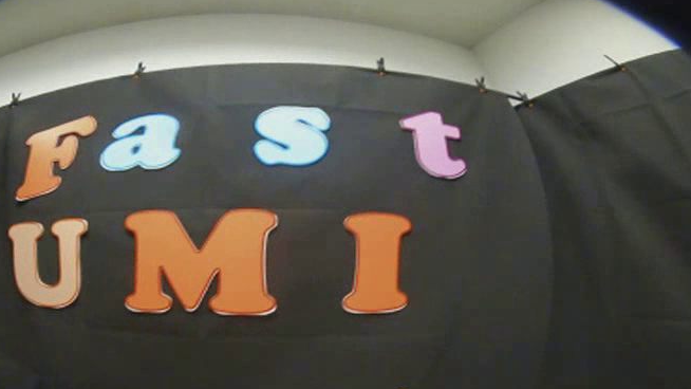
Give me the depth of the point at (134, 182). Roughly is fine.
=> Estimated at 66cm.
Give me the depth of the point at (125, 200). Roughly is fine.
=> Estimated at 64cm.
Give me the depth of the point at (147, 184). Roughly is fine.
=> Estimated at 66cm.
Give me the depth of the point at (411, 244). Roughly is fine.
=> Estimated at 74cm.
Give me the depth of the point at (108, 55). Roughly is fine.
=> Estimated at 103cm.
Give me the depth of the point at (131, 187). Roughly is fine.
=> Estimated at 66cm.
